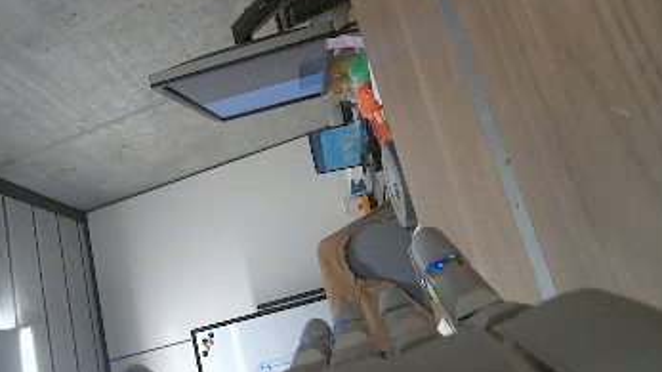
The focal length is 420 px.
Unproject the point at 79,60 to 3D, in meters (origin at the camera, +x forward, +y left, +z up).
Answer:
(1.354, 0.854, 0.400)

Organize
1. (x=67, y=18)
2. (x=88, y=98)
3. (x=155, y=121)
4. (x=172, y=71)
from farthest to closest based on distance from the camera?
1. (x=155, y=121)
2. (x=88, y=98)
3. (x=67, y=18)
4. (x=172, y=71)

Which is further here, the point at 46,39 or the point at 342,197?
the point at 342,197

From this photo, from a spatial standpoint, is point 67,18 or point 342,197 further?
point 342,197

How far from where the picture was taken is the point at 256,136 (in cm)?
232.4

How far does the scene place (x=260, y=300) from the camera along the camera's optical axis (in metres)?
2.26

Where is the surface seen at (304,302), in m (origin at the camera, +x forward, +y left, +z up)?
(1.959, 0.130, -0.502)

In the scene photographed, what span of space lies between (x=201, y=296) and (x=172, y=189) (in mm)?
633

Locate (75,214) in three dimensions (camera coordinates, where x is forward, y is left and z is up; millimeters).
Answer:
(2305, 1547, -141)

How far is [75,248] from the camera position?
219.9 centimetres

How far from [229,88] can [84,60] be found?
2.314ft

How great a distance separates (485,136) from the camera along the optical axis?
311mm

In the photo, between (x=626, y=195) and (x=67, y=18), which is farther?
(x=67, y=18)

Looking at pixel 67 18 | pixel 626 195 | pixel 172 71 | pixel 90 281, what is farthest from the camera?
pixel 90 281

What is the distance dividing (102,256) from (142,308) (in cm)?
41.2

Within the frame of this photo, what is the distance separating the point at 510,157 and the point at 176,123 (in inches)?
73.15

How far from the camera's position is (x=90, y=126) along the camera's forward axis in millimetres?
1702

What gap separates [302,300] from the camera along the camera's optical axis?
196.2cm

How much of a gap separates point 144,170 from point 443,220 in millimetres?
2116

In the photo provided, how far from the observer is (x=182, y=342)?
2192 mm

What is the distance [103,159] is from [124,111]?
1.321ft

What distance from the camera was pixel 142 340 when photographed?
219.5cm

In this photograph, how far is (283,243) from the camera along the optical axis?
7.729 ft
